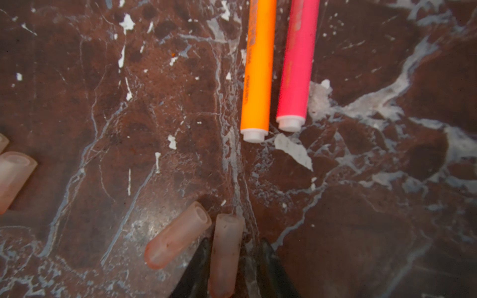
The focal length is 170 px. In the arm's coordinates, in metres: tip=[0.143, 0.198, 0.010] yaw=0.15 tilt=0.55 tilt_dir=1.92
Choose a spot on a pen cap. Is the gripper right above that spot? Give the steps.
Pen cap: at (225, 255)
Where the gripper would land: (230, 246)
Gap right in the picture ~ -0.002 m
Gap up in the picture ~ -0.002 m
Picture right, in the arm's axes = (cos(yaw), sin(yaw)) = (cos(0.15), sin(0.15)) = (0.989, 0.149)
Picture up, in the arm's axes = (-sin(yaw), cos(yaw)) = (-0.149, 0.989)
Move = gap right * picture right + gap up * picture up = -0.002 * (0.989, 0.149) + (-0.002) * (-0.149, 0.989) = (-0.002, -0.002) m
New position = tip + move = (0.143, 0.198) + (-0.002, -0.002) = (0.141, 0.196) m
Length of the move = sqrt((-0.002)**2 + (-0.002)**2) = 0.003 m
Lined up (within 0.02 m)? 0.003 < 0.02, so yes
